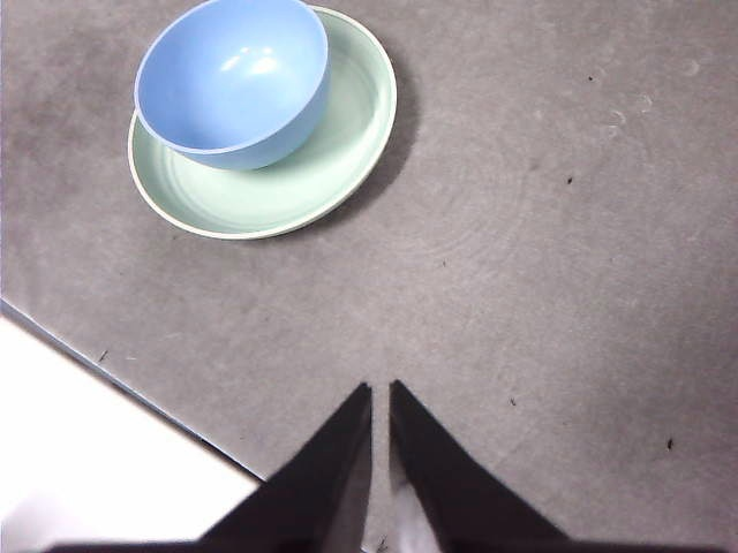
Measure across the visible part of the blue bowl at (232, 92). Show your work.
True size ≈ 13.7 cm
Opposite edges: (135, 84), (328, 84)
Size in pixels = 328 - 135 = 193 px
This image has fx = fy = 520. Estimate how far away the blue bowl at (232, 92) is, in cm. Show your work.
Distance from the camera = focal length × true size / size in pixels = 520 × 13.7 / 193 = 36.9 cm
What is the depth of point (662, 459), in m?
0.27
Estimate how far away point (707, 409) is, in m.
0.28
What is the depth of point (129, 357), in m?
0.35
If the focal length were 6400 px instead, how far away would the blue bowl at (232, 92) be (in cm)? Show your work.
Distance from the camera = focal length × true size / size in pixels = 6400 × 13.7 / 193 = 454.3 cm
